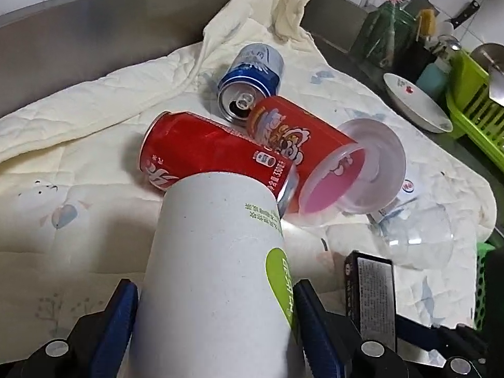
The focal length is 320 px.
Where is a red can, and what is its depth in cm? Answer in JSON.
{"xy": [213, 160], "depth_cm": 21.8}
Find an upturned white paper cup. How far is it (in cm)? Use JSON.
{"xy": [218, 284], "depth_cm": 9.9}
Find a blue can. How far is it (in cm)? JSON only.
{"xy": [249, 82], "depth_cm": 30.4}
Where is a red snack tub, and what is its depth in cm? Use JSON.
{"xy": [296, 139], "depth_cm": 25.7}
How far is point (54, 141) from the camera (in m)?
0.24
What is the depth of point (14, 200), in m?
0.22
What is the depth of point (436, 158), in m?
0.44
